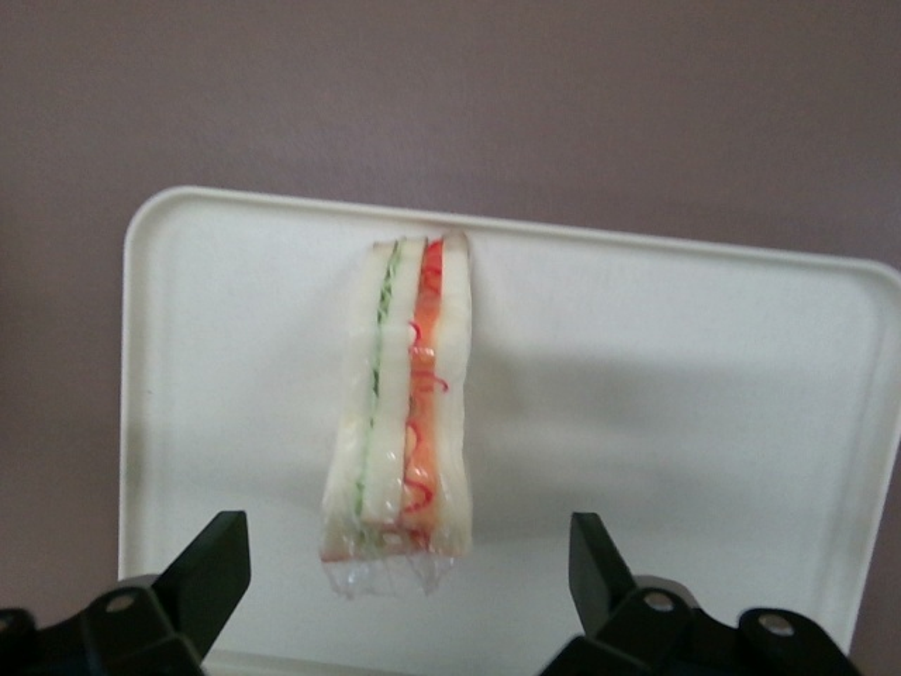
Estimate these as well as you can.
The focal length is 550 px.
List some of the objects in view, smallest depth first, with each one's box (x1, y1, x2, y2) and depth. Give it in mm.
wrapped sandwich: [320, 234, 472, 596]; 190 mm
white tray: [120, 189, 901, 676]; 270 mm

